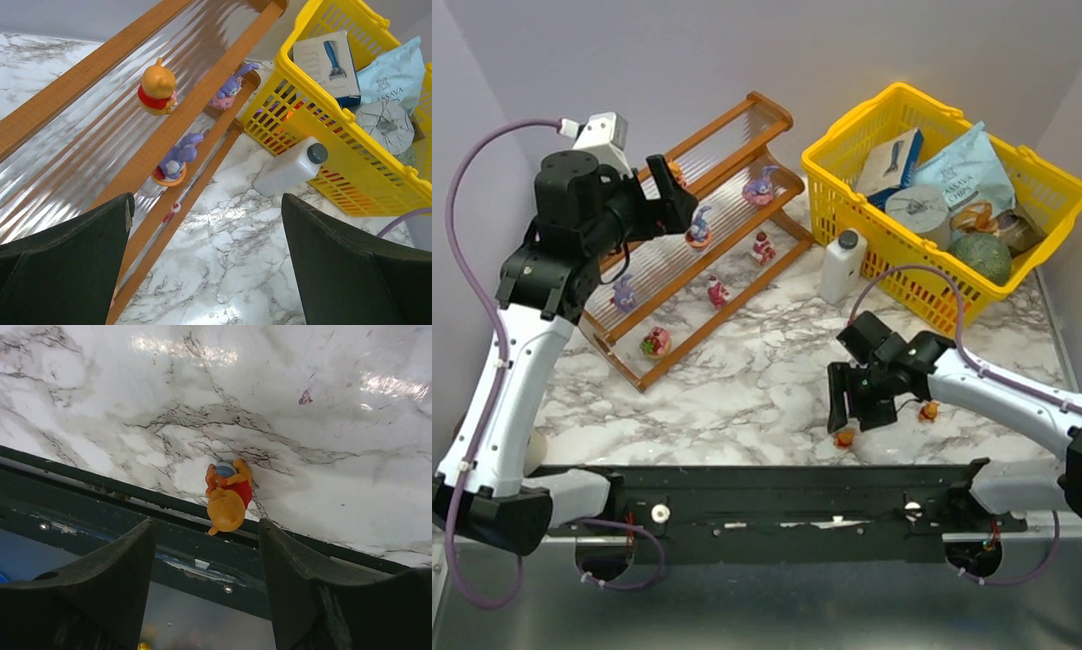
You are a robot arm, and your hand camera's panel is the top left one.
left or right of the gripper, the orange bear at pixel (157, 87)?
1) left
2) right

1) left

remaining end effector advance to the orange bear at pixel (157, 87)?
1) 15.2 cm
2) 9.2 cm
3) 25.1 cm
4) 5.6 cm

2) 9.2 cm

